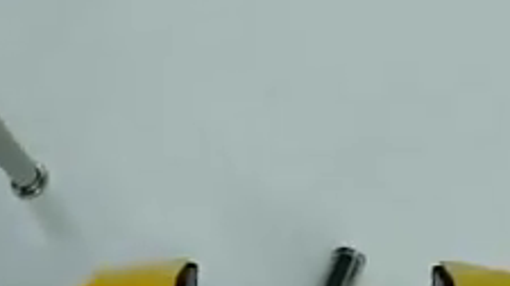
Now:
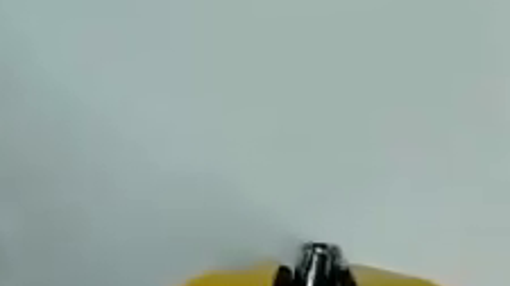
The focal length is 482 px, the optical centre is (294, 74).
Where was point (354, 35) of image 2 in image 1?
[391, 99]
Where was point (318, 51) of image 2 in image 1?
[360, 108]
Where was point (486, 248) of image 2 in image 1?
hidden
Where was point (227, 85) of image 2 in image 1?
[285, 124]
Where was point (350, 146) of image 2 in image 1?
[377, 181]
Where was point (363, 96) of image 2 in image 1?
[393, 146]
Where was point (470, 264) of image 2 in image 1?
out of view
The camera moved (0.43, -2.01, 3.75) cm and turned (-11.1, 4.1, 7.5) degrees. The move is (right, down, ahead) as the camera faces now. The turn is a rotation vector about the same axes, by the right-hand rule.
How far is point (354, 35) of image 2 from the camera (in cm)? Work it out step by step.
Same point in image 1: (391, 99)
Lens distortion: small
Corrected for the turn = (391, 99) rotated by (11.1, -4.1, -7.5) degrees = (353, -5)
Shift in y = -5 − 35 = -40 px
Pixels from centre = -5 − 74 = -79 px
Depth = (focal length × move down − pixels from centre × move ahead) / shift = (482 × (-2.01) − (-79) × 3.75) / (-40) = (-968.82 − (-296.25)) / (-40) = -672.57 / (-40) = 16.8 cm
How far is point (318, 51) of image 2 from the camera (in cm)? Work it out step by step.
Same point in image 1: (360, 108)
Lens distortion: small
Corrected for the turn = (360, 108) rotated by (11.1, -4.1, -7.5) degrees = (323, 8)
Shift in y = 8 − 51 = -43 px
Pixels from centre = 8 − 74 = -66 px
Depth = (focal length × move down − pixels from centre × move ahead) / shift = (482 × (-2.01) − (-66) × 3.75) / (-43) = (-968.82 − (-247.5)) / (-43) = -721.32 / (-43) = 16.8 cm
